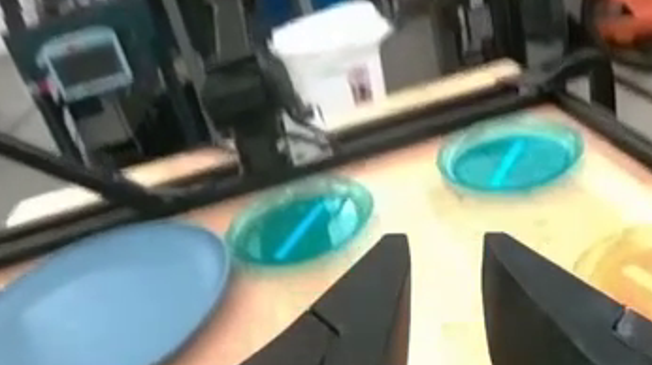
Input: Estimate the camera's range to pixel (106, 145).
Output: Around 2.585 meters.
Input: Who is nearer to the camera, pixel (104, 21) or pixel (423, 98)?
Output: The nearer one is pixel (423, 98).
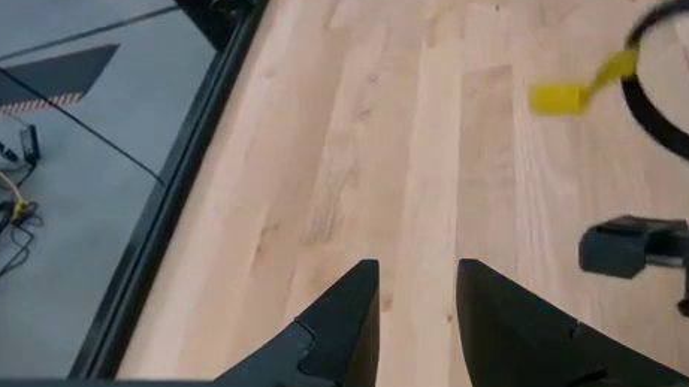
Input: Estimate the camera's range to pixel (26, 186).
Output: Around 2.606 meters.
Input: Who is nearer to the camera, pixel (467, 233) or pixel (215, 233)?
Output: The nearer one is pixel (467, 233).
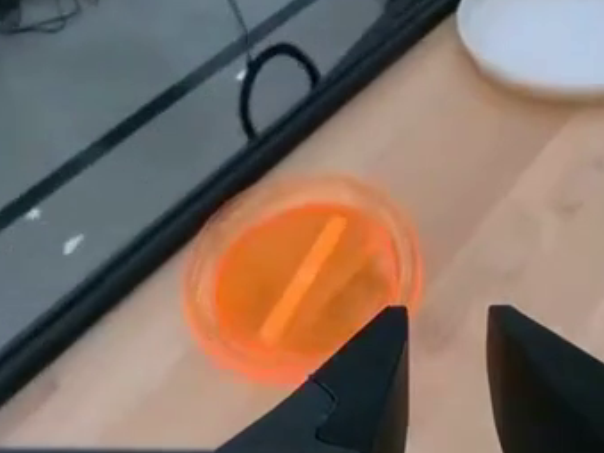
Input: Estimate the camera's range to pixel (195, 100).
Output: Around 1.898 meters.
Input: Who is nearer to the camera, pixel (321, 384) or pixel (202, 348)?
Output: The nearer one is pixel (321, 384).
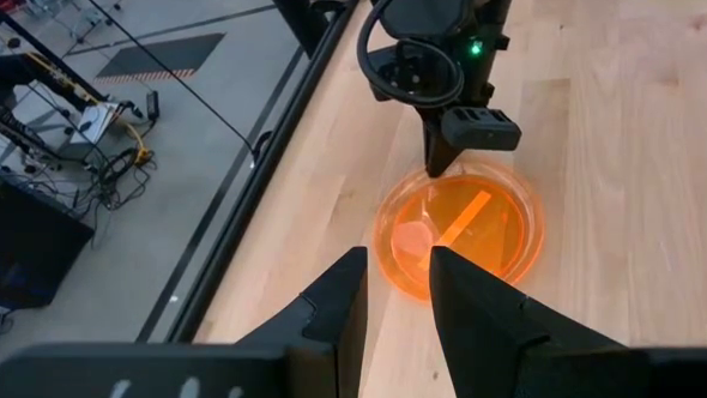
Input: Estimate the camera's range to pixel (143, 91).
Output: Around 3.112 meters.
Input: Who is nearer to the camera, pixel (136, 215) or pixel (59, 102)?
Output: The nearer one is pixel (136, 215).
